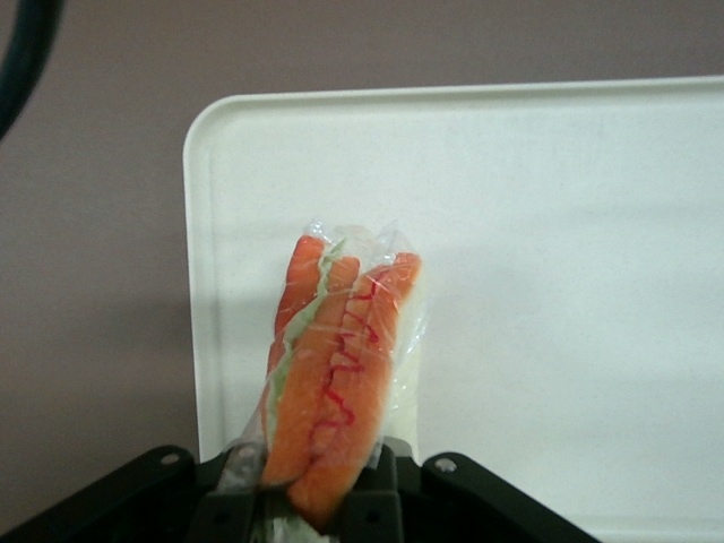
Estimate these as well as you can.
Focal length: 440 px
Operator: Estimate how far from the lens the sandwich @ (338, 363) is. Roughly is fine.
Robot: 0.12 m
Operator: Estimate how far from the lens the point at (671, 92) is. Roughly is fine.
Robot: 0.24 m
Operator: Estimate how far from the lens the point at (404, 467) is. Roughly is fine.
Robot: 0.12 m
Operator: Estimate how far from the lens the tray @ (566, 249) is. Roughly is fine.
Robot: 0.25 m
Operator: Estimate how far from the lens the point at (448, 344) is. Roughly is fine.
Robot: 0.26 m
